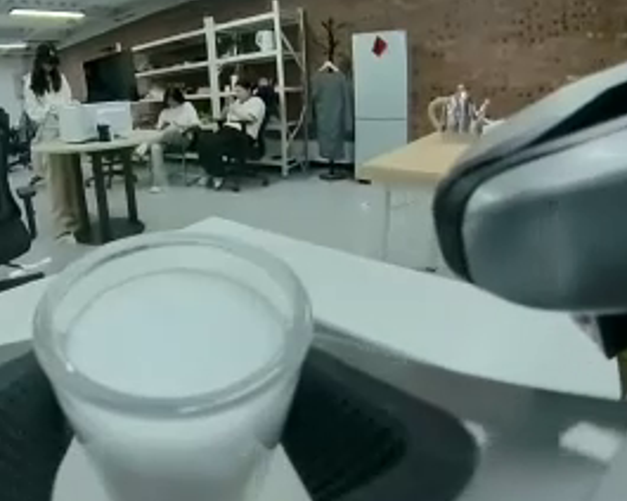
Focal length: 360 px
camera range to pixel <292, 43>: 11.0 feet.
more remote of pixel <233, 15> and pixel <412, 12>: Pixel <233, 15>.
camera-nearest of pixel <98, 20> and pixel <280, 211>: Pixel <280, 211>.
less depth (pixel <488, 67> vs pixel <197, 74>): Pixel <488, 67>.
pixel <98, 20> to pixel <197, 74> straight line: 6.4 feet.
